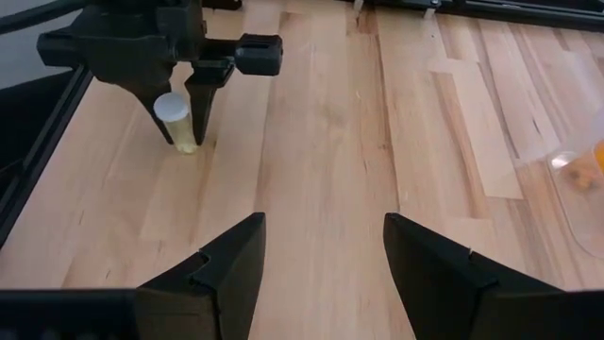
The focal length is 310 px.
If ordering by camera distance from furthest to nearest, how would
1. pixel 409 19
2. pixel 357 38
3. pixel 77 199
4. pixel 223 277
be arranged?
1. pixel 409 19
2. pixel 357 38
3. pixel 77 199
4. pixel 223 277

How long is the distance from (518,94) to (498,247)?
224 millimetres

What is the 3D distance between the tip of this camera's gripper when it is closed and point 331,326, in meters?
0.167

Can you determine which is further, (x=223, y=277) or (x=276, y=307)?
(x=276, y=307)

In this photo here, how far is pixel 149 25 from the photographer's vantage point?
0.208 m

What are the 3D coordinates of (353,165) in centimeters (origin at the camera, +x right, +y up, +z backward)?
(5.4, 0.6, -31.8)

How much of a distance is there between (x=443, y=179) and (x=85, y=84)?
0.402 meters

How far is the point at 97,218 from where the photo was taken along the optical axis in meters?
0.265

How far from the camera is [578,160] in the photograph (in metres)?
0.342

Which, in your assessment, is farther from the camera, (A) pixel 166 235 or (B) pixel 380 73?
(B) pixel 380 73

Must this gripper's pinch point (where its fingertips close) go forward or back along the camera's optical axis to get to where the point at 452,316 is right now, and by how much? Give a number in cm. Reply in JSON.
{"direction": "back", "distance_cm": 4.1}

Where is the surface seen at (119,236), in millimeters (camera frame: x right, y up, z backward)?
(-154, -55, -259)

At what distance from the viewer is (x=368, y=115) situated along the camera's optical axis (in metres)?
0.353

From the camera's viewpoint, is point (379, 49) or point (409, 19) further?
point (409, 19)

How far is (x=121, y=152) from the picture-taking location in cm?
29.9

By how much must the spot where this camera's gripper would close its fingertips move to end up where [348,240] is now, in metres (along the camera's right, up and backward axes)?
(0.032, -0.044, -0.168)

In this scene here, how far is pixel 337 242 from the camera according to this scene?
0.903 ft

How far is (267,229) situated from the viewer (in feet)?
0.901

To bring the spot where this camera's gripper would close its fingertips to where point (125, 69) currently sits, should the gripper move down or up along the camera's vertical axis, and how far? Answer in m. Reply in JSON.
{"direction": "up", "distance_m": 0.091}

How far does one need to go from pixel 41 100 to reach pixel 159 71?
198 millimetres

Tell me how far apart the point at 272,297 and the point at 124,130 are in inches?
8.77

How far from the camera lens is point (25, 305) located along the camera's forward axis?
0.035 metres

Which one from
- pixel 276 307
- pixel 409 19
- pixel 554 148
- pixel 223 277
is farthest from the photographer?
pixel 409 19

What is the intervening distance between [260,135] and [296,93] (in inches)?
2.90

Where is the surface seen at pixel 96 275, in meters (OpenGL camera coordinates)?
(-0.162, -0.082, -0.242)

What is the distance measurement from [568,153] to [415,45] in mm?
227

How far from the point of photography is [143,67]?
218mm
